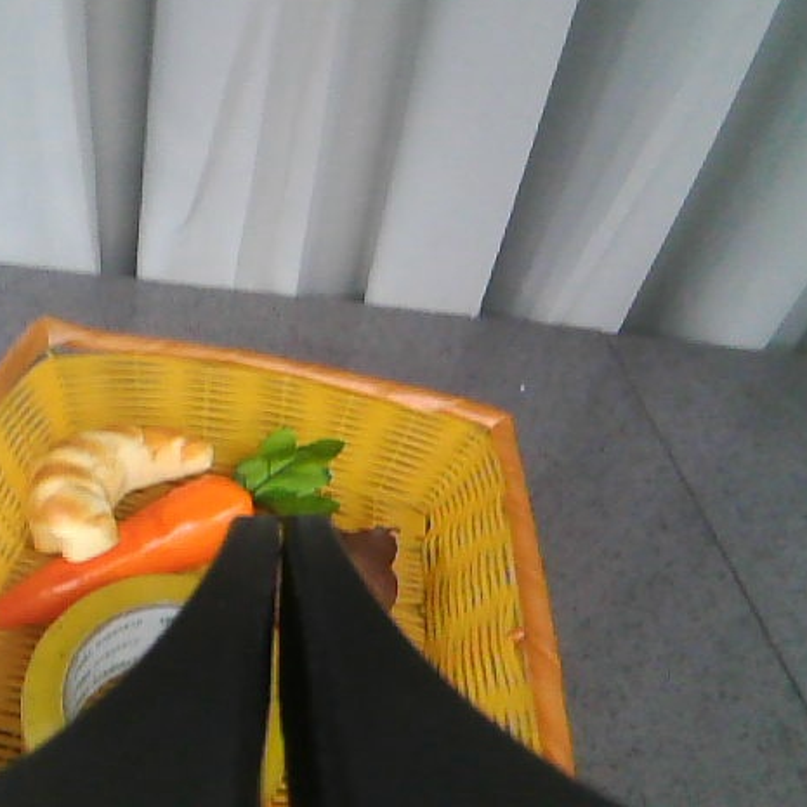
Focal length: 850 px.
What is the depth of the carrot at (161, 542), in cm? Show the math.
Physical size ~ 12.4 cm
Opposite edges: (25, 624), (247, 491)
Size in the image = sqrt((247 - 25)**2 + (624 - 491)**2) = 259 px
Depth = focal length * physical size / size in the image = 850 * 12.4 / 259 = 40.7 cm
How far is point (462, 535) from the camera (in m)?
0.464
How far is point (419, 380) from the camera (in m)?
0.617
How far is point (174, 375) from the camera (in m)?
0.495
